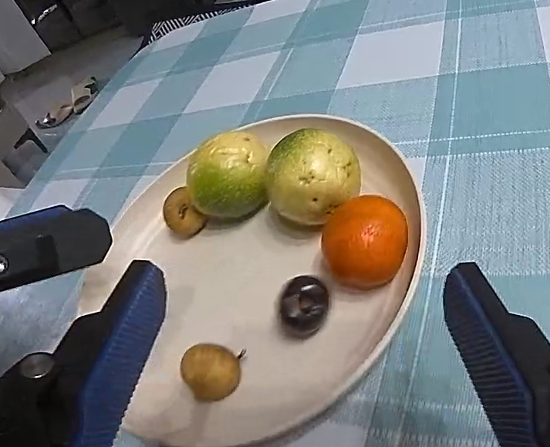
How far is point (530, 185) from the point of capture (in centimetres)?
20.7

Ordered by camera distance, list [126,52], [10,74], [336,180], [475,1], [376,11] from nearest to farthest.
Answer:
1. [336,180]
2. [475,1]
3. [376,11]
4. [126,52]
5. [10,74]

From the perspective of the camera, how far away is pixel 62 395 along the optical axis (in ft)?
0.251

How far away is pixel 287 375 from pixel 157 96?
0.347 meters

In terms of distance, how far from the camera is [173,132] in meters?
0.395

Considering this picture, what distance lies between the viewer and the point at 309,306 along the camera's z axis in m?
0.198

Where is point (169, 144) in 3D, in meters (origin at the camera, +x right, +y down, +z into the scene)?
(-0.088, -0.064, 0.385)

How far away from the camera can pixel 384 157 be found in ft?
0.765

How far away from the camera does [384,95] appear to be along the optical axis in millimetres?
302

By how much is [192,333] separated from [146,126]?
24.8cm

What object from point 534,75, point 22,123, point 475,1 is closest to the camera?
point 534,75

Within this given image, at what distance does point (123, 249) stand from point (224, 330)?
9.6 cm

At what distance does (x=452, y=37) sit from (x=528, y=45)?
0.198ft

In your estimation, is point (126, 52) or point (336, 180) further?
point (126, 52)

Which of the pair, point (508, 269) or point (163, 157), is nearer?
point (508, 269)

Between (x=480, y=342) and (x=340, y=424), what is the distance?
10.6 centimetres

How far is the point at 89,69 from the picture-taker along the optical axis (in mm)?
2173

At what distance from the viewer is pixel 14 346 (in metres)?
0.308

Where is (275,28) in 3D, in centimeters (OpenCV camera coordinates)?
(-0.1, -19.3, 44.6)

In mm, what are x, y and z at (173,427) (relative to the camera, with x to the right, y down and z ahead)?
(-46, 92, 197)

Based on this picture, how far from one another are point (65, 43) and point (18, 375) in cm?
298.2

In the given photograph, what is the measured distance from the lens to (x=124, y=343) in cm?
9.7

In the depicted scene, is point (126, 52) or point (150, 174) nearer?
point (150, 174)
